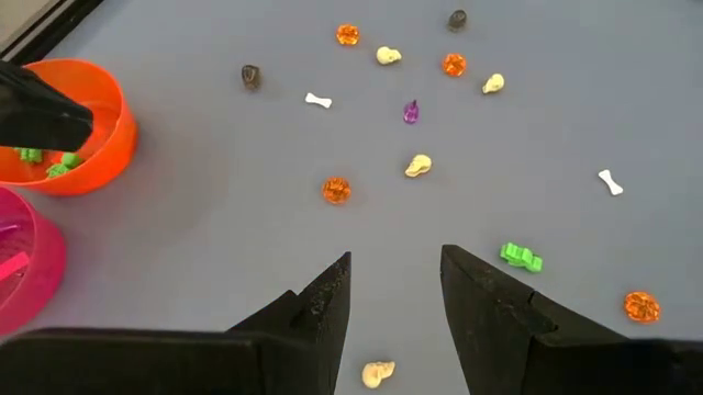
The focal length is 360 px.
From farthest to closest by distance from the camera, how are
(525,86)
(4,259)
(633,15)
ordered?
(633,15) > (525,86) > (4,259)

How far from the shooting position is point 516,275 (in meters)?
0.287

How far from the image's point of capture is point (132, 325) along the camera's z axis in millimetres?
261

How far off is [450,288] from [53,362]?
82 millimetres

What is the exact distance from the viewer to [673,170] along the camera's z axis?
334 mm

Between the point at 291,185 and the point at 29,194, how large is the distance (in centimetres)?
22.0

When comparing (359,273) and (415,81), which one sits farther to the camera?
(415,81)

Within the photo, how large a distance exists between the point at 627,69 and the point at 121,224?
0.521 m

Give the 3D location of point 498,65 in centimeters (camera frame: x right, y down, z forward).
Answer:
(15.2, -14.4, 37.4)

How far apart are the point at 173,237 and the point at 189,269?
0.103 feet

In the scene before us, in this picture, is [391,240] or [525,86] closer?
[391,240]

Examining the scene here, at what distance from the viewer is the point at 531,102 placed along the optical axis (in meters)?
0.357

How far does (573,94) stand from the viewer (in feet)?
1.193

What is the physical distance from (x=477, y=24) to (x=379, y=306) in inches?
12.84

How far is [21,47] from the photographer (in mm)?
338

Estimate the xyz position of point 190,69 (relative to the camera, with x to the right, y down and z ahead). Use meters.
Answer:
(-0.164, -0.132, 0.354)

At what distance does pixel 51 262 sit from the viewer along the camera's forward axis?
0.256 meters

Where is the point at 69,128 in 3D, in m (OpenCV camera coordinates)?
(-0.119, -0.030, 0.146)

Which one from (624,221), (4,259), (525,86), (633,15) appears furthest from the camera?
(633,15)

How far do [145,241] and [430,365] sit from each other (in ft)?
0.793

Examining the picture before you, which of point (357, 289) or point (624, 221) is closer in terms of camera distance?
point (357, 289)

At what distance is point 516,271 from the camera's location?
0.289m

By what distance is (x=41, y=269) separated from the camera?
245mm
